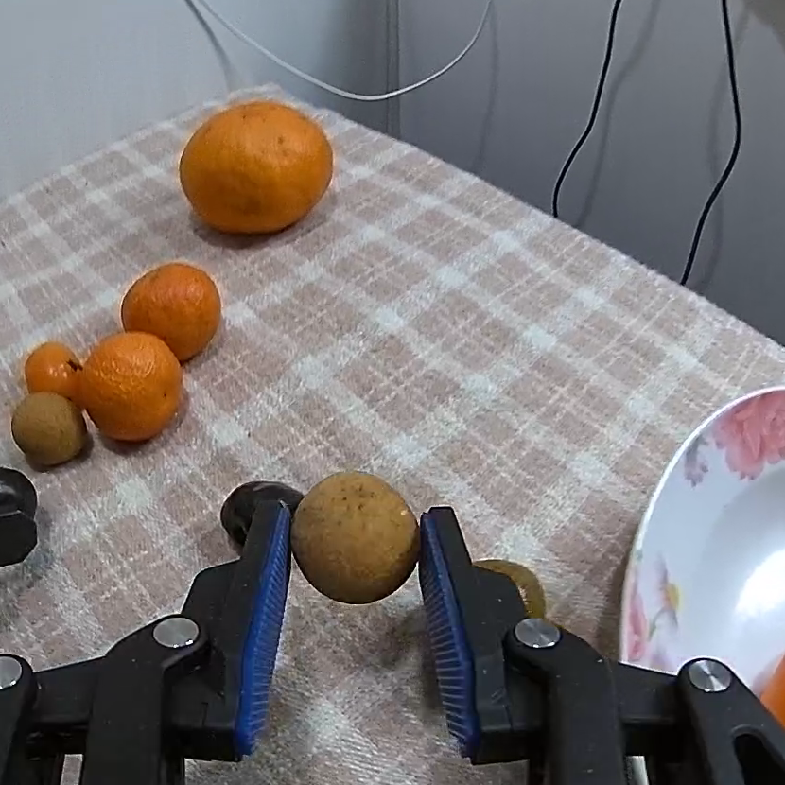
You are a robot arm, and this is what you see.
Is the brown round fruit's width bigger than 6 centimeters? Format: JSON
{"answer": false}
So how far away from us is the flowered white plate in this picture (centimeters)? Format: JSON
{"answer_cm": 15.3}
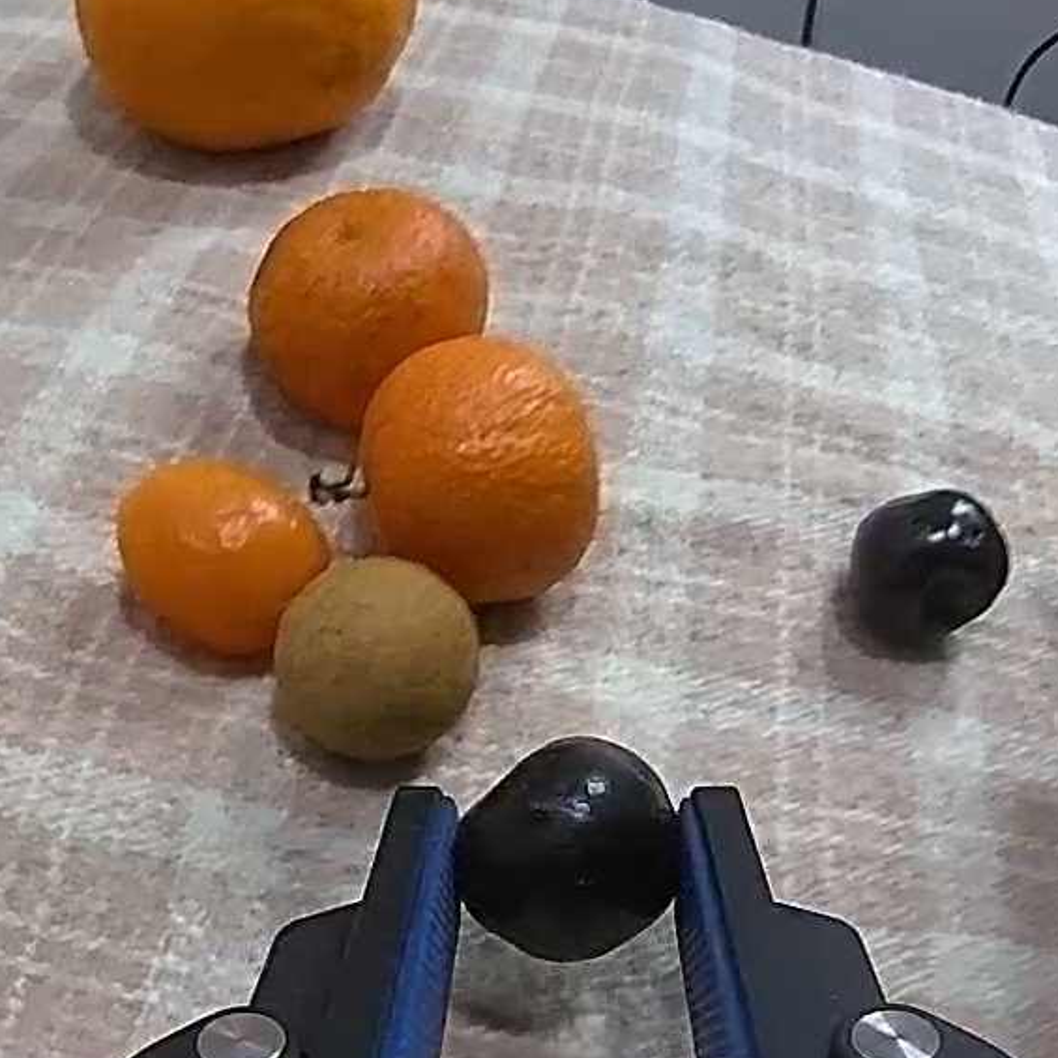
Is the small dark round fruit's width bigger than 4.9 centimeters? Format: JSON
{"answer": false}
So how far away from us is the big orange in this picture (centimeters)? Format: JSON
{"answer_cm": 19.8}
